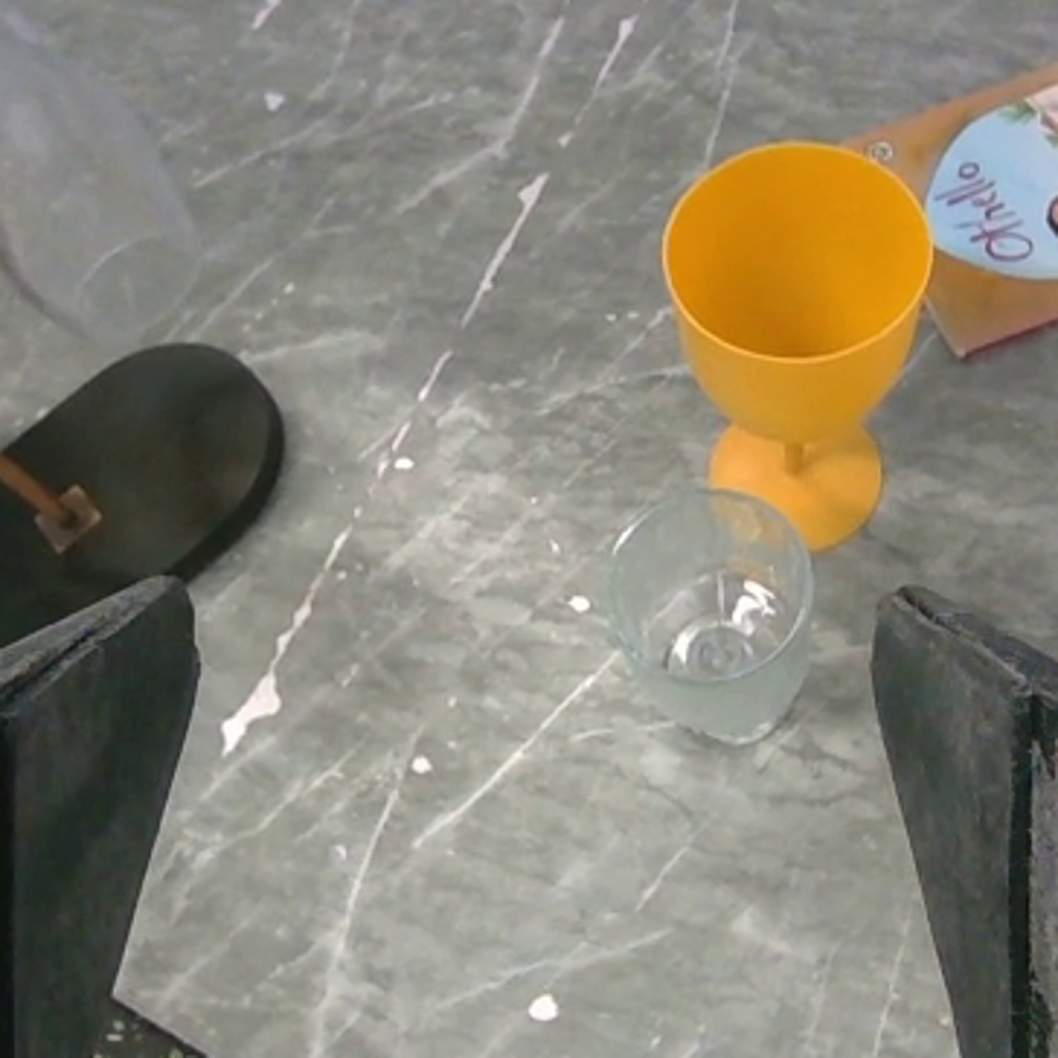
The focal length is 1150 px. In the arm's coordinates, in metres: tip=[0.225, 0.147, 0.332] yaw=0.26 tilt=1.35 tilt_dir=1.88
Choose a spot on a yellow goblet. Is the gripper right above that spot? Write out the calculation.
Yellow goblet: pixel (797, 242)
Going straight down, the gripper lands at: (730, 882)
Error right in the picture ≈ 0.043 m
Error up in the picture ≈ 0.198 m
Picture right, in the arm's axes = (cos(yaw), sin(yaw)) = (cos(0.26), sin(0.26)) = (0.966, 0.257)
Picture up, in the arm's axes = (-sin(yaw), cos(yaw)) = (-0.257, 0.966)
Move = error right * picture right + error up * picture up = 0.043 * (0.966, 0.257) + 0.198 * (-0.257, 0.966) = (-0.009, 0.202) m
New position = tip + move = (0.225, 0.147) + (-0.009, 0.202) = (0.216, 0.349) m
Distance to move = sqrt((-0.009)^2 + 0.202^2) = 0.202 m
Lined up (within 0.02 m)? 0.202 >= 0.02, so no
